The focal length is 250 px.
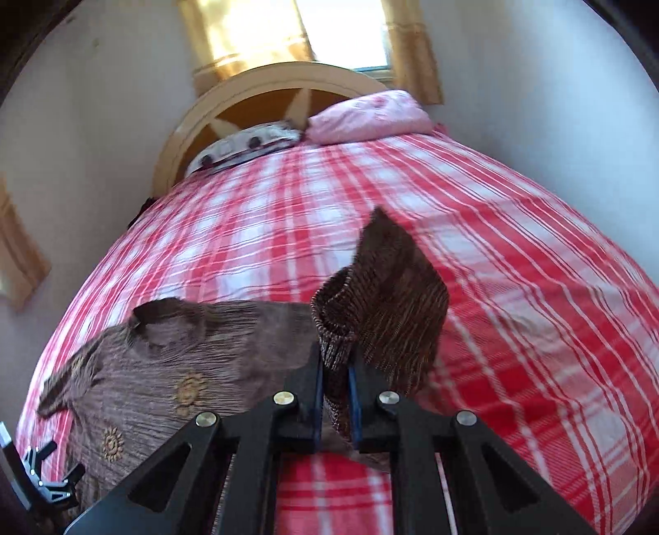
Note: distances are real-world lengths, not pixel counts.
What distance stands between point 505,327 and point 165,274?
0.58m

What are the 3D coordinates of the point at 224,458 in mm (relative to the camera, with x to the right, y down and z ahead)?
(-31, 51, 54)

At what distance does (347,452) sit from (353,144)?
1.03 metres

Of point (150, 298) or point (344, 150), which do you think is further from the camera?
point (344, 150)

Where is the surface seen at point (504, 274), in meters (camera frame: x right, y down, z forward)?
(0.221, -0.008, 0.267)

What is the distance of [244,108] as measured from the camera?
117.0 centimetres

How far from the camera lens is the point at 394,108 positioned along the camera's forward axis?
0.94 meters

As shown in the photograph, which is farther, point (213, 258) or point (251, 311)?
point (213, 258)

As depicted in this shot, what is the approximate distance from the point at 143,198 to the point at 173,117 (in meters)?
0.66

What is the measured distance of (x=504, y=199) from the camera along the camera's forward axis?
1.333 feet

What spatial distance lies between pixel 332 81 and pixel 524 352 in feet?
5.06

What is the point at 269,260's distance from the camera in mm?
396

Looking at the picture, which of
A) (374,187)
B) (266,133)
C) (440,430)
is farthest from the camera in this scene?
(266,133)

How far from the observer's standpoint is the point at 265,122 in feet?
4.09

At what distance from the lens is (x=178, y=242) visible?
56.1 centimetres

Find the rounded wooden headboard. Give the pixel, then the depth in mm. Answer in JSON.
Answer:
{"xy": [268, 95], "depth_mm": 1138}

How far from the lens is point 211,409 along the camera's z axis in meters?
0.20

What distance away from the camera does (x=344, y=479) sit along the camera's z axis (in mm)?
148
